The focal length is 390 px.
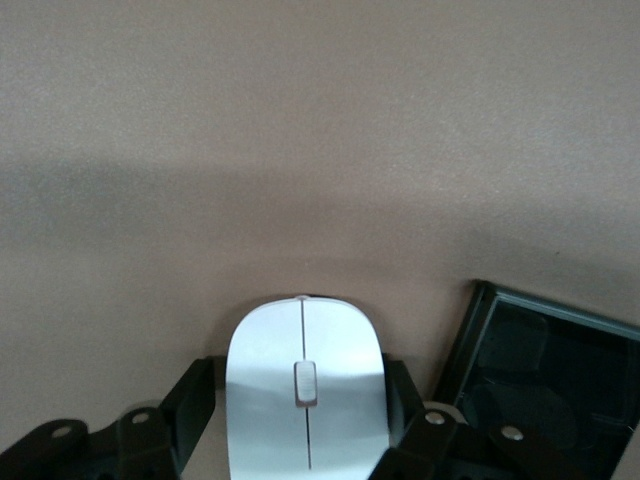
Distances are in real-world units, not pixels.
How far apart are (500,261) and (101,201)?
0.479 ft

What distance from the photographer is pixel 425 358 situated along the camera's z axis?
14.9cm

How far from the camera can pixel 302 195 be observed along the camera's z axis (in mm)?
138

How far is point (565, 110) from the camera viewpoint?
5.40 inches

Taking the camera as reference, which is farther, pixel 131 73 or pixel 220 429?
pixel 220 429

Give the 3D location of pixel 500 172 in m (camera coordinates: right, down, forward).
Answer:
(0.064, -0.026, 0.140)

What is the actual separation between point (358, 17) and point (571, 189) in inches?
3.87

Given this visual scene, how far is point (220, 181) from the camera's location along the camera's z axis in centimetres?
13.6

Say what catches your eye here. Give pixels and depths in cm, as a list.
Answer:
- white mouse [306,401]: 13.1 cm

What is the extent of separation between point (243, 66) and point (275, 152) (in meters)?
0.030

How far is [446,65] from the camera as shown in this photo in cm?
13.3

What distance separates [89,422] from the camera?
0.148 meters

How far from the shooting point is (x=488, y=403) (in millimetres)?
143

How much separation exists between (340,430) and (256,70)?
0.126 m

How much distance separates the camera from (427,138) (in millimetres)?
137

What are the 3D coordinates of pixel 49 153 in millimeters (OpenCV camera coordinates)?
(-94, -31, 132)
